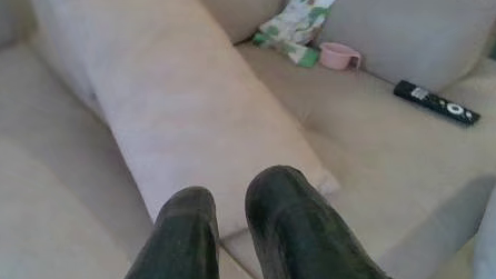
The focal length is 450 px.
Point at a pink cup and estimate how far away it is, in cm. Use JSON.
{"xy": [340, 53], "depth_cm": 100.4}
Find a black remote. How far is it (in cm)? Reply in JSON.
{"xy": [437, 102], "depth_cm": 89.9}
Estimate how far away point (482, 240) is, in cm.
70.1
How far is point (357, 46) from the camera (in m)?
1.013
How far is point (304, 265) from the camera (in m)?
0.067
